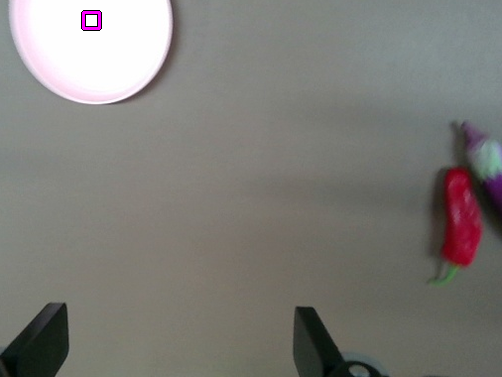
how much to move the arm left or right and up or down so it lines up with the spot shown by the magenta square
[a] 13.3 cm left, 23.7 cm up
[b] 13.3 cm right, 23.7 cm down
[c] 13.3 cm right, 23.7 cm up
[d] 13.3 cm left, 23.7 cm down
a
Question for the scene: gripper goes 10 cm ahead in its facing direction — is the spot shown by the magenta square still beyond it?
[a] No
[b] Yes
b
